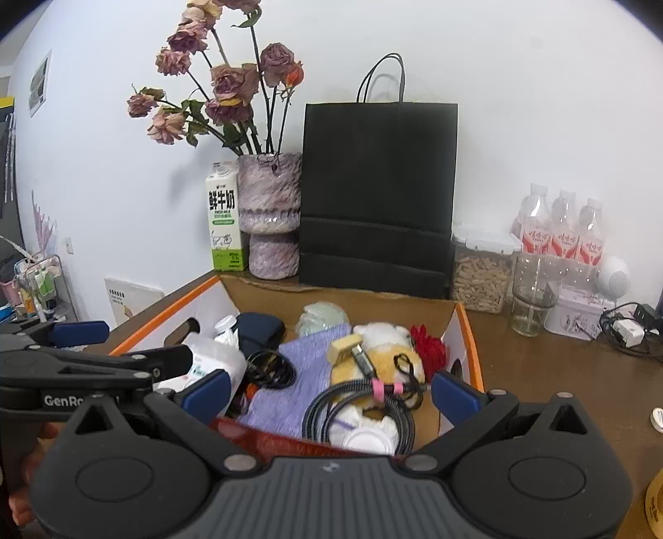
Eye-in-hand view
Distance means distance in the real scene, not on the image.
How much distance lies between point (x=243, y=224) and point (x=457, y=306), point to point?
A straight line from point (x=243, y=224) to point (x=457, y=306) would be 406 millimetres long.
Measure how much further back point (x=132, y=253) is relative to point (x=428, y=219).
The depth of point (x=132, y=253) exceeds that of point (x=428, y=219) by 471 millimetres.
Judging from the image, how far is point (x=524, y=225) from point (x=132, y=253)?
As the crow flies, point (x=524, y=225) to point (x=132, y=253) is 1133 millimetres.
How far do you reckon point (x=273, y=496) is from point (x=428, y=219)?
Taking depth into account, point (x=273, y=496) and point (x=428, y=219) are 452 millimetres apart.
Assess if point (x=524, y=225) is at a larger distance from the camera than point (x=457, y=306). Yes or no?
yes
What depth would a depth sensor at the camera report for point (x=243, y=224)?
Point (x=243, y=224) sits 553 millimetres from the camera.
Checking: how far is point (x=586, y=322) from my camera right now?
As far as I can tell, point (x=586, y=322) is 377 millimetres from the camera.
